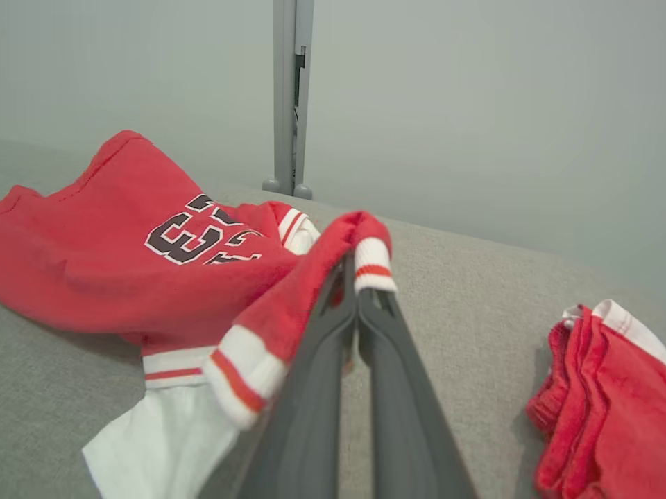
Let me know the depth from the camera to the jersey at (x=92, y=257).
0.275 meters, roughly.
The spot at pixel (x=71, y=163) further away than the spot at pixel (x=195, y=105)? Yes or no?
No.
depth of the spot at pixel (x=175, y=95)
I'd say 0.687 meters.
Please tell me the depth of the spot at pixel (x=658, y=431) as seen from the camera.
Estimated at 0.167 meters.
